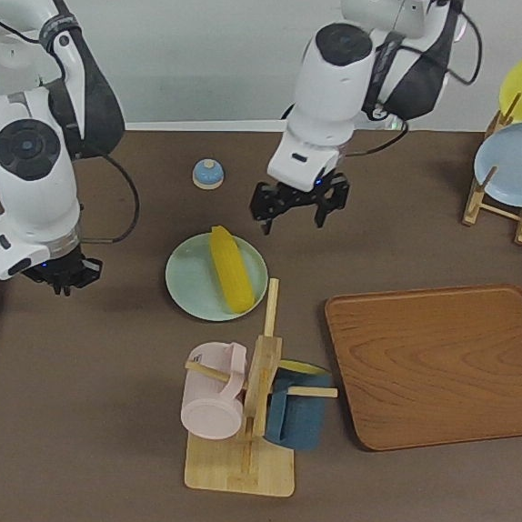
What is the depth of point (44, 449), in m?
0.843
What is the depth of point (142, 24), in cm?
171.6
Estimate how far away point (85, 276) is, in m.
0.812
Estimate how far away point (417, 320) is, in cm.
97.2
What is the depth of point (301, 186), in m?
0.723
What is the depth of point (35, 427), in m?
0.862
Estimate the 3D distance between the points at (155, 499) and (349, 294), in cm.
47.3
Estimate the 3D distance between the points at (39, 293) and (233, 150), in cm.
50.9
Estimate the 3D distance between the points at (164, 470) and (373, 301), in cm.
45.9
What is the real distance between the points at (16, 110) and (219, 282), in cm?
50.0
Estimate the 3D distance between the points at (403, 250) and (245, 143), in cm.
40.2
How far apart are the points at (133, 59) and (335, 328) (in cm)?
122.4
